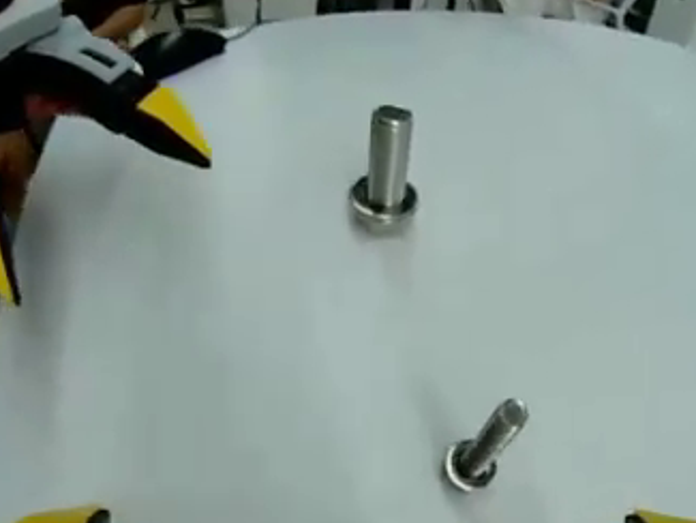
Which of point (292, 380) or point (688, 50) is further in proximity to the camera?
point (688, 50)

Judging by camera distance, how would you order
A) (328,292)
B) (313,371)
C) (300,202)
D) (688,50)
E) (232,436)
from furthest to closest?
(688,50) → (300,202) → (328,292) → (313,371) → (232,436)

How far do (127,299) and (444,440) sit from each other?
0.549 feet

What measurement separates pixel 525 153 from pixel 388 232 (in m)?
0.14

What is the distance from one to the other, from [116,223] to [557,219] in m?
0.27

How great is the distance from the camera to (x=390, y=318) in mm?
208

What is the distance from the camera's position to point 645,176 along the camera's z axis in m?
0.30

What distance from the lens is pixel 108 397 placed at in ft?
0.58

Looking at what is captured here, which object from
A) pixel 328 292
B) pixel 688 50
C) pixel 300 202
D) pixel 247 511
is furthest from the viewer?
pixel 688 50

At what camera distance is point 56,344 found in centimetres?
19.4

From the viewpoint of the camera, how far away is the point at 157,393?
0.18 metres

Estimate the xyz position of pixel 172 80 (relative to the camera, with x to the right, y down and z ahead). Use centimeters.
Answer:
(-16.4, -17.6, 38.7)

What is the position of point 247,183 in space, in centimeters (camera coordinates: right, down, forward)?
(-6.1, -4.9, 27.3)

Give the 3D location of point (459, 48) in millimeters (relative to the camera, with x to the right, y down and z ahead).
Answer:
(117, -232, 442)

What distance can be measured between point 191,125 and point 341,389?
0.14 meters

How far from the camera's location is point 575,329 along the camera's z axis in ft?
0.67

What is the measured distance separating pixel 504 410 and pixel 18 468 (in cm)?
20.2

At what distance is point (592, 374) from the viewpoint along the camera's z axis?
0.616 feet

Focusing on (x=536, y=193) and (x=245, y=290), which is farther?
(x=536, y=193)

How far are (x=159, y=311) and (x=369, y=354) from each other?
0.341 feet

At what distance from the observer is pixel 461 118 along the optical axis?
1.092 feet

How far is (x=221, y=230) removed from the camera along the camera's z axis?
245mm
